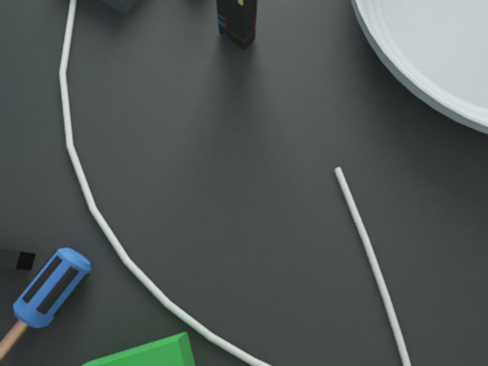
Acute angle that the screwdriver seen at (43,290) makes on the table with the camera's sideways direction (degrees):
55 deg
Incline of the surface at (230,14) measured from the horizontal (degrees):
90 deg
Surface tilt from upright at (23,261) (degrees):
0 deg
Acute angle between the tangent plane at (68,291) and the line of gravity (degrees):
22 deg
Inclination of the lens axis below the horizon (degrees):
75 deg
